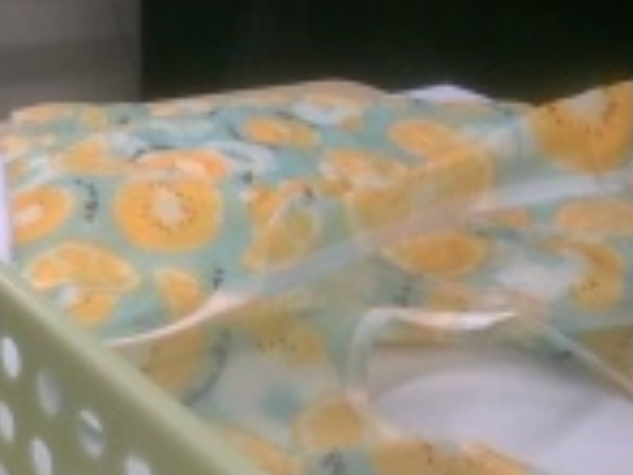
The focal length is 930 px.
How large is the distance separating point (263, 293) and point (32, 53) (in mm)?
1590

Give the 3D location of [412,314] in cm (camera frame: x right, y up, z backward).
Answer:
(3.4, -2.9, -35.1)

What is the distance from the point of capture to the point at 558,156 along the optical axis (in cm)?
33.9

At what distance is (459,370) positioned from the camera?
348 mm

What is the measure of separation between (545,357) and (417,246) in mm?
66

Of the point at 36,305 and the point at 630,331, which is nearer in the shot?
the point at 36,305

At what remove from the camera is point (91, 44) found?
1879 mm

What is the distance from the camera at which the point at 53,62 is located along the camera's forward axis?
181.8 cm

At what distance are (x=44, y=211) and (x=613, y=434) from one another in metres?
0.234

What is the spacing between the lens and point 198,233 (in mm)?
387

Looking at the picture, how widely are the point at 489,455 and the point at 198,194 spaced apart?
196 mm

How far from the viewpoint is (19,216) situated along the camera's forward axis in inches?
15.29

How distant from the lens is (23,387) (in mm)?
179

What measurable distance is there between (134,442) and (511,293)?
0.847ft

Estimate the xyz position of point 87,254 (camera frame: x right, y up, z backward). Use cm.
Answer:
(-9.1, -0.7, -36.1)

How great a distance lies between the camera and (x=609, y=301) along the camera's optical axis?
38.9cm

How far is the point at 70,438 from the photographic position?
169 mm

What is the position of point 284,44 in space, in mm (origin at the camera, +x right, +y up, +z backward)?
(-62, 322, -1624)

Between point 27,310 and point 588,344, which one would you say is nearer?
point 27,310

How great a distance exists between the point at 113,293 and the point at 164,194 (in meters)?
0.075

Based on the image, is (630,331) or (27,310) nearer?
(27,310)
